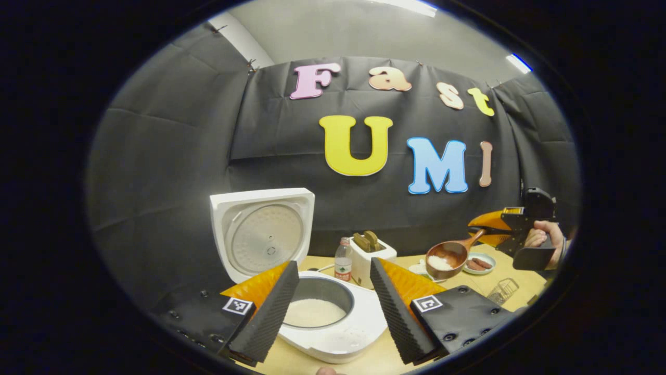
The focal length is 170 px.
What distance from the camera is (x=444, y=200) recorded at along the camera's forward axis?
2.464ft

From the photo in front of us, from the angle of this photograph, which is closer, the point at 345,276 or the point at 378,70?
the point at 345,276

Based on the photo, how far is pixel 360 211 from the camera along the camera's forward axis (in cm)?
79.5

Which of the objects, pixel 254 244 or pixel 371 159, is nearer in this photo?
pixel 254 244

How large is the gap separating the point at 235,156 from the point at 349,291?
0.889 meters

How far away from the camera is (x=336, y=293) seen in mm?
383

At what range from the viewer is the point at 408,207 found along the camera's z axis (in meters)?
0.777

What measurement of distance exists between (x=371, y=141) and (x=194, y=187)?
87.3cm

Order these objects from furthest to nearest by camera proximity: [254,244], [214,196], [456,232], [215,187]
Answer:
1. [456,232]
2. [215,187]
3. [254,244]
4. [214,196]

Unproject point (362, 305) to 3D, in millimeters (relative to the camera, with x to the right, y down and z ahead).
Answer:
(65, 289, 280)

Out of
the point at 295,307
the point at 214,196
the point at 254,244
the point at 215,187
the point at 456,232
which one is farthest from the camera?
the point at 456,232

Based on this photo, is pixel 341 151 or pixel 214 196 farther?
pixel 341 151

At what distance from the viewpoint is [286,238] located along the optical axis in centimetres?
39.2

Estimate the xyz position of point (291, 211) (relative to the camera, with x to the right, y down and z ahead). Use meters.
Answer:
(-0.098, 0.056, 0.377)

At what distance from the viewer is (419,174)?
2.499 feet

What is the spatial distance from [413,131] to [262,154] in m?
0.803

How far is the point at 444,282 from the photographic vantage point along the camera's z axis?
1.561ft

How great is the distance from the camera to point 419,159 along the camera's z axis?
29.70 inches

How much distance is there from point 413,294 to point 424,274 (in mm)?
689

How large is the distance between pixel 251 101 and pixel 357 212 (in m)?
0.958

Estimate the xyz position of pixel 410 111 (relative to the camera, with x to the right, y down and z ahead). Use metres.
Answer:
(0.421, -0.486, 0.734)

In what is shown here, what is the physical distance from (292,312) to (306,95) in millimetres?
1089

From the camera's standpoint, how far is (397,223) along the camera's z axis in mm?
788
